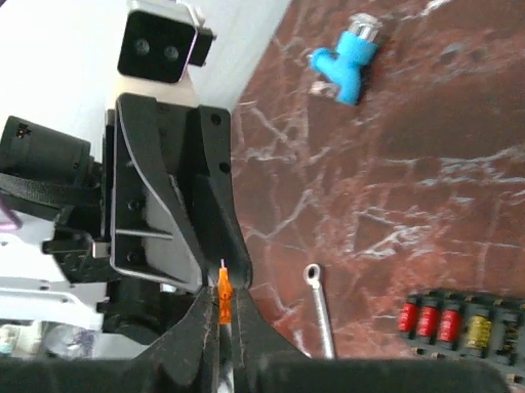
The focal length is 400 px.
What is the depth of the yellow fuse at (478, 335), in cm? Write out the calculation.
True span ≈ 2.0 cm
Edge pixels: (476, 349), (482, 316)
Apparent span = √((482 − 476)² + (349 − 316)²) = 34 px
Depth = focal length × true span / apparent span = 400 × 2.0 / 34 = 23.5 cm
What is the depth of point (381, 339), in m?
0.326
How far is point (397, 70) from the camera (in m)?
0.390
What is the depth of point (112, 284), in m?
0.460
